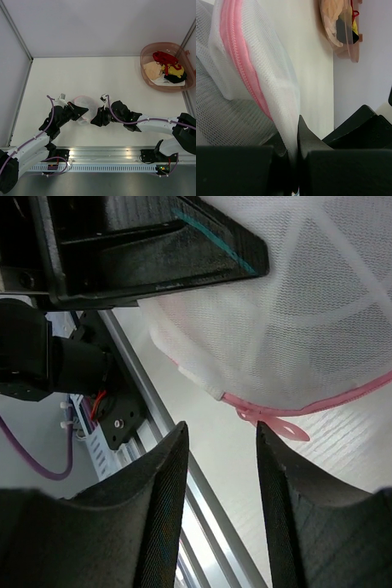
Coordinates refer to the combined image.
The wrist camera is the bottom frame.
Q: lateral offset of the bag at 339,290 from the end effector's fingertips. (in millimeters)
44 to the right

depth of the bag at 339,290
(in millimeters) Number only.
121

